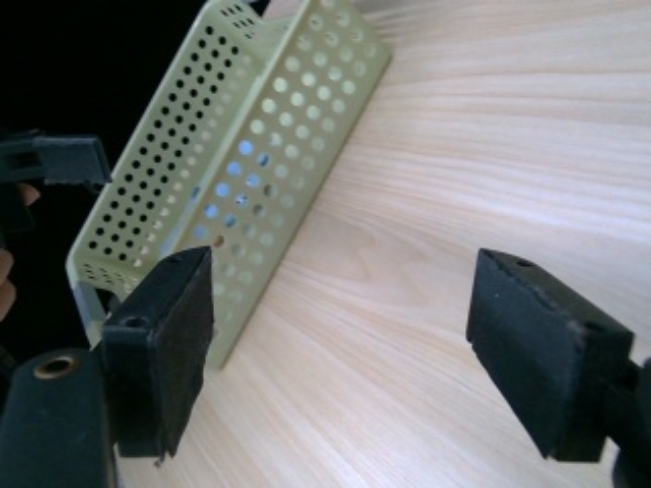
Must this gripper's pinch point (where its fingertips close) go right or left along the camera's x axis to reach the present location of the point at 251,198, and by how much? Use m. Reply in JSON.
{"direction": "left", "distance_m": 0.050}

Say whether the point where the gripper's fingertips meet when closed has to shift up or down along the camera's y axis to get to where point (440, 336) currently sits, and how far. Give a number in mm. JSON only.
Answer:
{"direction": "down", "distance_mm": 38}

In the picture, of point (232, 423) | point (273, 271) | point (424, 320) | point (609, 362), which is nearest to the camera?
point (609, 362)

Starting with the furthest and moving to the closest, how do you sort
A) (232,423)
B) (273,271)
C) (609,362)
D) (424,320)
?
(273,271) → (232,423) → (424,320) → (609,362)

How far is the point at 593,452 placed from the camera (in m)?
0.072

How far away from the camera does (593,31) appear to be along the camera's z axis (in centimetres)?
22.1

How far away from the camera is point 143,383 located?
59 millimetres

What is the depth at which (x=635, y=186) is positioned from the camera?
0.182 m

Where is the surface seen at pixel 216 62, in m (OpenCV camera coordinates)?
(-0.109, -0.183, 0.436)

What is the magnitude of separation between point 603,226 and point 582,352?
14.2 centimetres

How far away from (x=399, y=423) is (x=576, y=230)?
4.57 inches

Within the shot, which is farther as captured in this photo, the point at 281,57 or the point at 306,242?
the point at 306,242

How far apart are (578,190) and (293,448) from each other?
0.194 metres

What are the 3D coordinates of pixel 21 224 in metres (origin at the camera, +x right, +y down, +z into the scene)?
(-0.169, -0.011, 0.234)

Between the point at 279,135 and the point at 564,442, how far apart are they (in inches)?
9.65

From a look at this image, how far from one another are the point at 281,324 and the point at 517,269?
22.3 centimetres

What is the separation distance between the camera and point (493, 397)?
7.38 inches

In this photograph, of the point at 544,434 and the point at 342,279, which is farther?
the point at 342,279

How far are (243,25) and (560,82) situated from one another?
1.006ft

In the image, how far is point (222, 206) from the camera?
273 mm

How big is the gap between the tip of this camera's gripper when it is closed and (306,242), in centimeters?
19.8

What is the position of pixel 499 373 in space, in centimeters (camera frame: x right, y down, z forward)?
(3.5, 2.6, 9.1)

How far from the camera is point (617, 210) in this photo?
0.183 metres

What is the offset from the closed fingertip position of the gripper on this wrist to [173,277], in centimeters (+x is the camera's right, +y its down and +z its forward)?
(-2.7, -0.1, -3.9)

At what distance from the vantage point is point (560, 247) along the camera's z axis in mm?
192

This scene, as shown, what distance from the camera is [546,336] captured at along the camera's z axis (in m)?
0.074

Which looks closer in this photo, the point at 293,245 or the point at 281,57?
the point at 281,57
